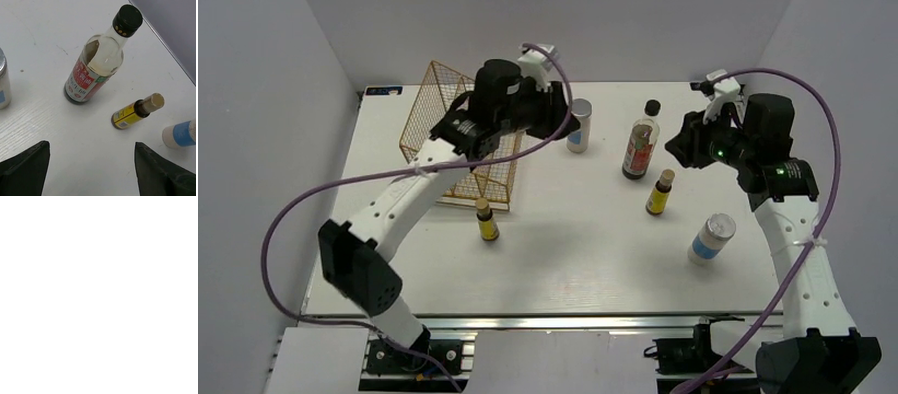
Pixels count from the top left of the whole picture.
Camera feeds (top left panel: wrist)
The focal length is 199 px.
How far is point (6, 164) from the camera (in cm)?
9.7
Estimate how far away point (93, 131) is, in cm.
44.9
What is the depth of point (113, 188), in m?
0.437
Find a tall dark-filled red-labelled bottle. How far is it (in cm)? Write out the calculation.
Pixel: (97, 60)
Opposite edges: (85, 45), (122, 63)
Size in the image = √((122 − 85)² + (63 − 45)²) = 41 px
Physical size ≈ 6.3 cm
Distance = focal length × physical size / size in the image = 199 × 6.3 / 41 = 30.6 cm
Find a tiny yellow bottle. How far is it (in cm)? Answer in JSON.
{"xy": [135, 112], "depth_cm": 37.9}
